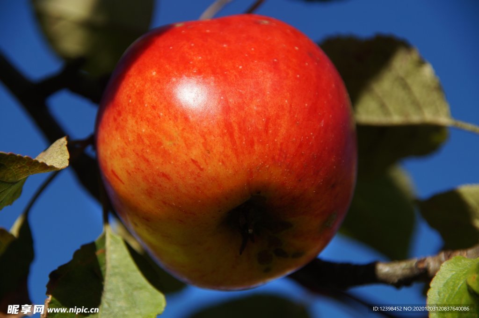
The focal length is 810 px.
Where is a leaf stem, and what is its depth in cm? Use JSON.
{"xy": [39, 192], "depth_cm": 25.0}
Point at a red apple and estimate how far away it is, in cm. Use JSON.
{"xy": [228, 148], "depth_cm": 20.3}
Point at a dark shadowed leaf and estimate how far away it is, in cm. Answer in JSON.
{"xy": [390, 99], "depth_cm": 29.1}
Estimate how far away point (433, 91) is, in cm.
28.9
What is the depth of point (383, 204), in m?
0.333
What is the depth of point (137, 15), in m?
0.311
